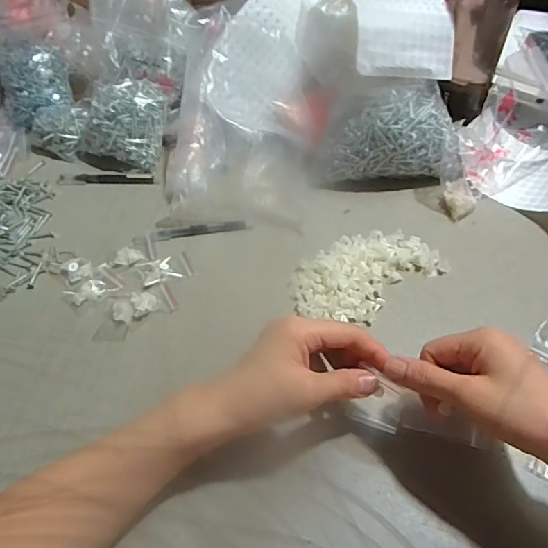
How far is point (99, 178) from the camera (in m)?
0.610
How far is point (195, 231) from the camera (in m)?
0.538
